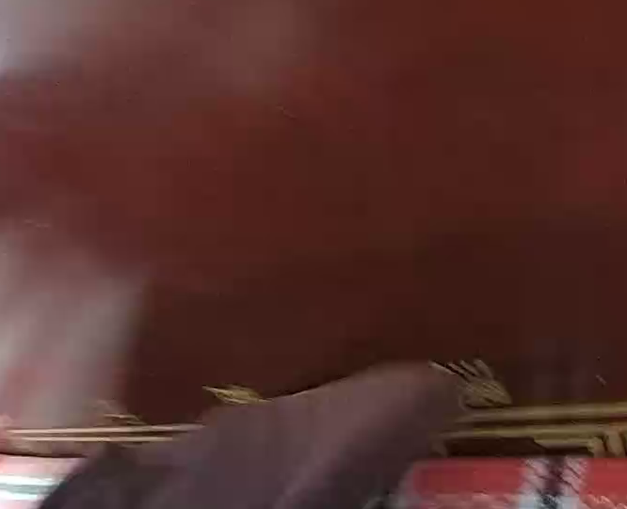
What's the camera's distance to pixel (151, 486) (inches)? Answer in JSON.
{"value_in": 6.8}
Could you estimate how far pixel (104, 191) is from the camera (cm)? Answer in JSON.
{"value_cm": 13.4}
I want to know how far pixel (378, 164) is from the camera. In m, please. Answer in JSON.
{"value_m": 0.108}
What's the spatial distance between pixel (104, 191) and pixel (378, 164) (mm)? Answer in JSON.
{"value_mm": 67}
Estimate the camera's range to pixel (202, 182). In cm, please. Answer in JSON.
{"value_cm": 12.4}
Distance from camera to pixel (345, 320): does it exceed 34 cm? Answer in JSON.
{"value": false}
